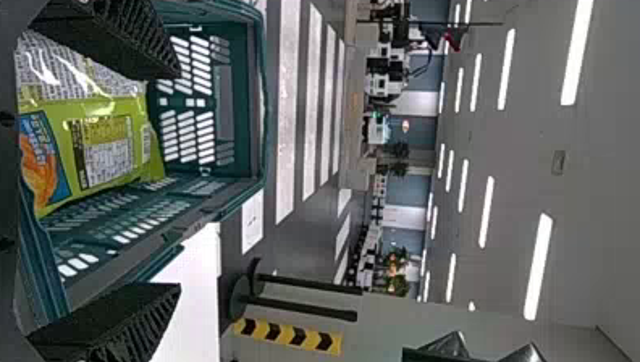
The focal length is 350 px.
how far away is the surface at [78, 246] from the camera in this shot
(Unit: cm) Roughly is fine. 26 cm.
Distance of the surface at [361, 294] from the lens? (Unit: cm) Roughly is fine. The depth is 280 cm.
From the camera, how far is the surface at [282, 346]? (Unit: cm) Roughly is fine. About 251 cm.
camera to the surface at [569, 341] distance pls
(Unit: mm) About 2544 mm from the camera.
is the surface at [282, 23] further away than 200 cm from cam yes
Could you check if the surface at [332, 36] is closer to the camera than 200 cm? no
